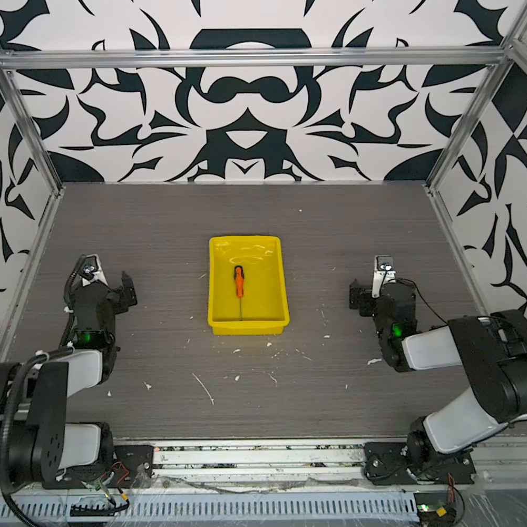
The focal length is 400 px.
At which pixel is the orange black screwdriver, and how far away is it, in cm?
(238, 272), 100.5 cm
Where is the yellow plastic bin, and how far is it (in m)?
(264, 312), 0.967 m
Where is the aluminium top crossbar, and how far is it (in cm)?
(101, 58), 95.6 cm
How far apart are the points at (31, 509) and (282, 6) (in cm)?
111.1
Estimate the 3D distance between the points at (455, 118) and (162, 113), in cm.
81.1
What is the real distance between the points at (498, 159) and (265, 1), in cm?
68.5
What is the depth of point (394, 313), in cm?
74.5
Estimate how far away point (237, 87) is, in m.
1.03
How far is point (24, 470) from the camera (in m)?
0.42
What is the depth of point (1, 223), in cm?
100.6
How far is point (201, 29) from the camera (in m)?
0.92
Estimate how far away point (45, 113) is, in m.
1.08
